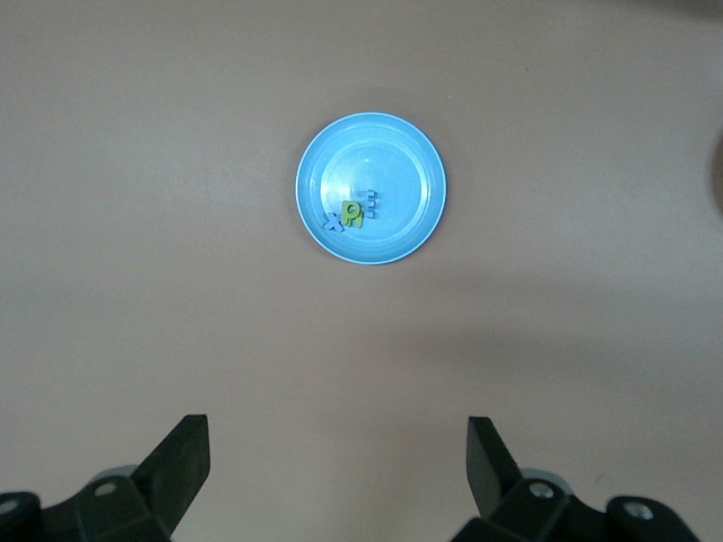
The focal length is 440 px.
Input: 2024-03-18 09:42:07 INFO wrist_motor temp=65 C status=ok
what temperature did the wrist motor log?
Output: 65 c
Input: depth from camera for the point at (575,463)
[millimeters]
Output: 650
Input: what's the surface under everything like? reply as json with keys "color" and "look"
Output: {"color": "greyish beige", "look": "plain and smooth"}
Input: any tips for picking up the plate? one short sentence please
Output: grip it by the rim and keep it level so nothing on it slides off.
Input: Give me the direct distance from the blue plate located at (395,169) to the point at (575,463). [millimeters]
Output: 508
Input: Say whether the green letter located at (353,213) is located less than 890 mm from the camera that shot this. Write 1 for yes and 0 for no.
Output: 1
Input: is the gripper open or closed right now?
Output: it's open
